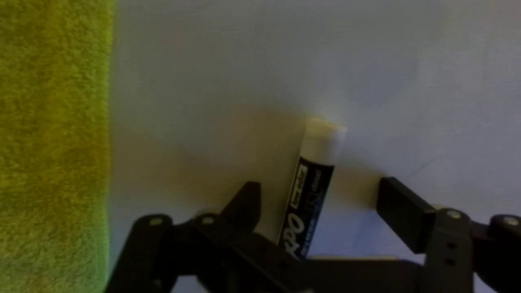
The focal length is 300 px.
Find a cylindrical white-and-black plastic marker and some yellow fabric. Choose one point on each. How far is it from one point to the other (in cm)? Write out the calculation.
Cylindrical white-and-black plastic marker: pixel (324, 137), depth ≈ 14.0 cm
Yellow fabric: pixel (55, 31), depth ≈ 12.6 cm
Difference in the image plane ≈ 12.5 cm
Depth difference = 14.0 − 12.6 = 1.4 cm
Distance = √(difference in the image plane² + depth difference²) = √(12.5² + 1.4²) = 12.6 cm
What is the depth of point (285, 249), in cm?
9.0
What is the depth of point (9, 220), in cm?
14.5
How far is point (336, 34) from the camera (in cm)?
13.8
